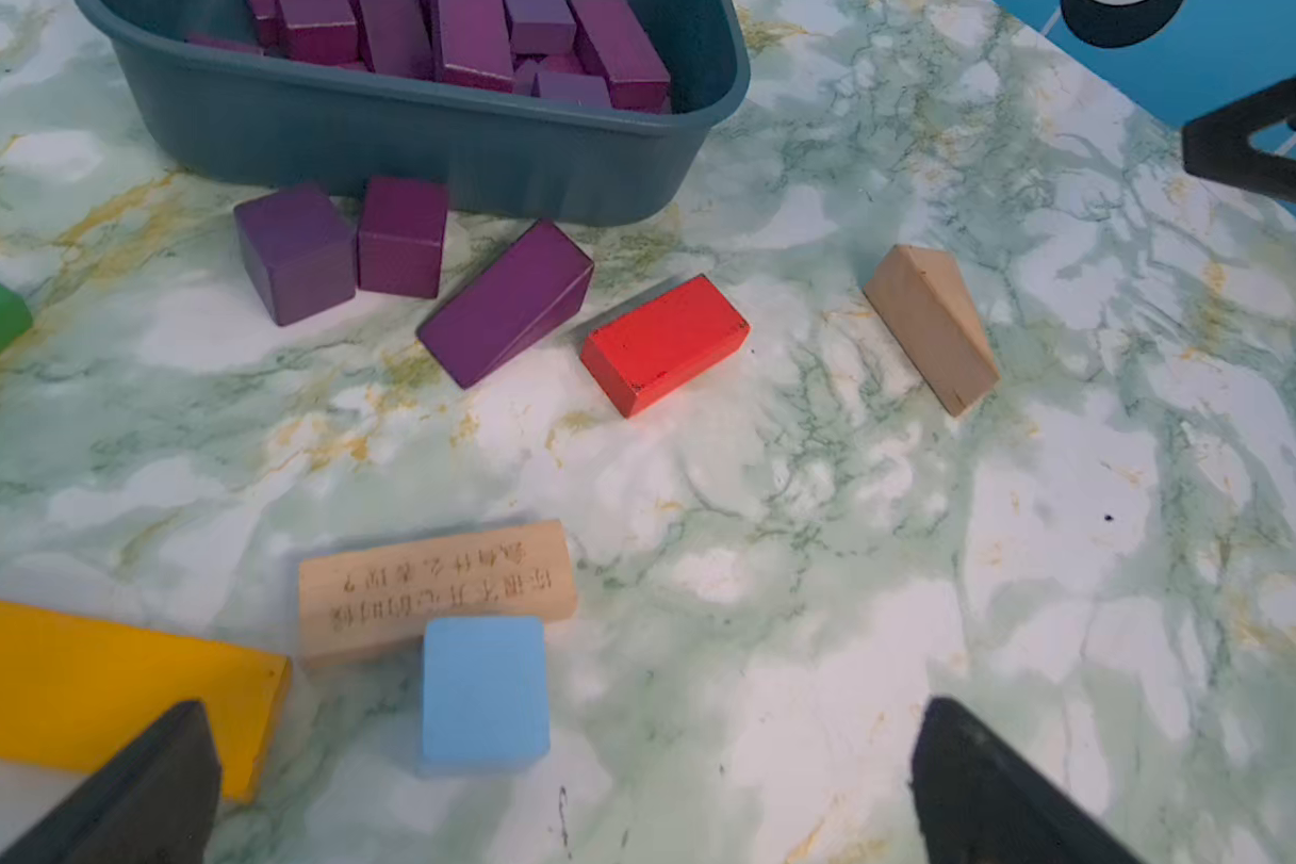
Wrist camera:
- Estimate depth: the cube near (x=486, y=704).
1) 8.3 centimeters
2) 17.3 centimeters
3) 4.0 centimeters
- 2
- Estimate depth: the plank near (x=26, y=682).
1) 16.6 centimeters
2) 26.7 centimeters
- 1
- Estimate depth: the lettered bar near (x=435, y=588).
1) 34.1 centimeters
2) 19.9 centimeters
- 2
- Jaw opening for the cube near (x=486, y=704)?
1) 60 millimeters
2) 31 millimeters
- 2
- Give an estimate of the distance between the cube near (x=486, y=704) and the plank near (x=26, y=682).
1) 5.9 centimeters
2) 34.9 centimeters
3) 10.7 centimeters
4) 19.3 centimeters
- 3
